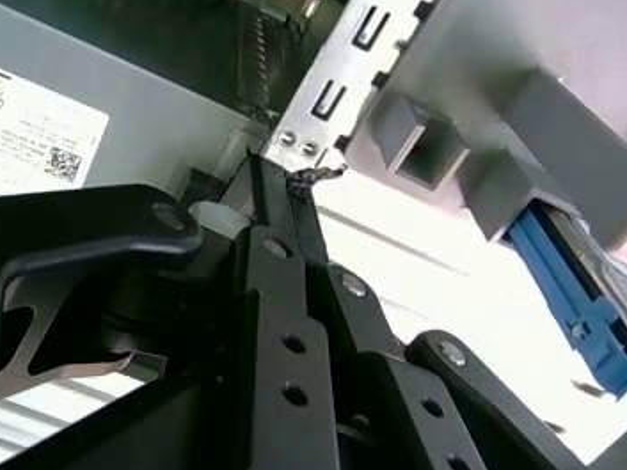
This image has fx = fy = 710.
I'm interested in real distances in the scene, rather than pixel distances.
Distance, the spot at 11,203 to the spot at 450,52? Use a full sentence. A straight line from the spot at 11,203 to the spot at 450,52 would be 30.6 centimeters long.
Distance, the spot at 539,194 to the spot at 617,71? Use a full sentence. A straight line from the spot at 539,194 to the spot at 617,71 would be 7.6 centimeters long.
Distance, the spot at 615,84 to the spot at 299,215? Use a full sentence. A straight line from the spot at 615,84 to the spot at 299,215 would be 29.2 centimeters long.
